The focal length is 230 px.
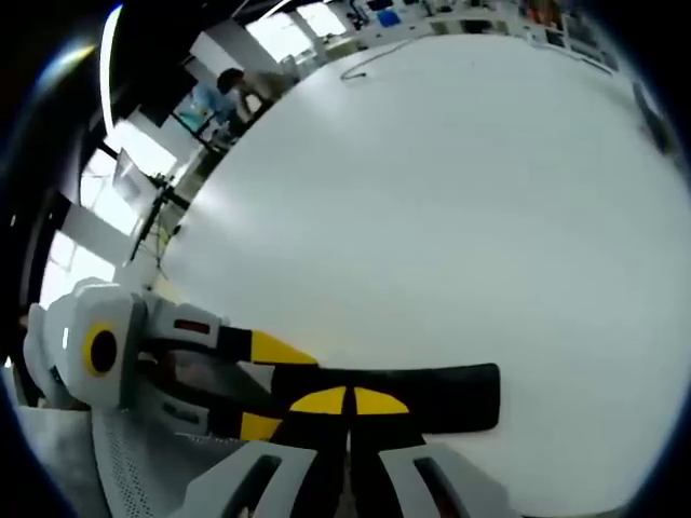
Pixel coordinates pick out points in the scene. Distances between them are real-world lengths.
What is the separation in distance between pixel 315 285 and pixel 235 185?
1.214 feet

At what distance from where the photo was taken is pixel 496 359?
10.9 cm

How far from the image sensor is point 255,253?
0.26m

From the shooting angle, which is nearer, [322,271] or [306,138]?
[322,271]

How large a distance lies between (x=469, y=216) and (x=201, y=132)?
2.10 m

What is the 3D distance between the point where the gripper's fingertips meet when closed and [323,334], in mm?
55

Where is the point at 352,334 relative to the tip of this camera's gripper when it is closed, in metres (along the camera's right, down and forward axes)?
(-0.007, -0.015, 0.034)

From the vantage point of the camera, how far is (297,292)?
0.20m

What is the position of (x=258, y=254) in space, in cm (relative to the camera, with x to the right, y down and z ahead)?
(-10.6, -2.9, 25.9)

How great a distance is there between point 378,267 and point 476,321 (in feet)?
0.27

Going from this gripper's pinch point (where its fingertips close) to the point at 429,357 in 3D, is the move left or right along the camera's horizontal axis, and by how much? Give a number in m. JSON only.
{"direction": "right", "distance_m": 0.040}

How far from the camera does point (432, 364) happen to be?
127 mm

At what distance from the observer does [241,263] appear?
0.27 m

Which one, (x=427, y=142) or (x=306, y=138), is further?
(x=306, y=138)

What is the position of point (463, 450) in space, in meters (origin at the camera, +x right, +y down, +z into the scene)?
(0.069, 0.102, 0.093)

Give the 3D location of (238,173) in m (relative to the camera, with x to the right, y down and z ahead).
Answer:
(-0.257, -0.249, 0.457)

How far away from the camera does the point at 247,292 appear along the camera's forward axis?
0.24m

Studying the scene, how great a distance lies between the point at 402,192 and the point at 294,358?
16.4cm

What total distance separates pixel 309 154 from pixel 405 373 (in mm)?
323

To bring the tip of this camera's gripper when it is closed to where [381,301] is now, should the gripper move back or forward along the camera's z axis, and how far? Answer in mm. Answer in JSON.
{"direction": "forward", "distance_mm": 34}

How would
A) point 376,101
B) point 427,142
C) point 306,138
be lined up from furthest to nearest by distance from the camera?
point 306,138 → point 376,101 → point 427,142

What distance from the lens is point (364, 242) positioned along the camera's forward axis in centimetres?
19.0

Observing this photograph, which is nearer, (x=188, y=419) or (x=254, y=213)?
(x=188, y=419)

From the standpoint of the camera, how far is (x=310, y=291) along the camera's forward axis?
196 mm

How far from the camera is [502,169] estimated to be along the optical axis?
151 millimetres

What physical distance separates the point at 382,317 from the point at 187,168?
88.96 inches

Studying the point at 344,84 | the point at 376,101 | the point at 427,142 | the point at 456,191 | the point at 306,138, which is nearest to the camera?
the point at 456,191
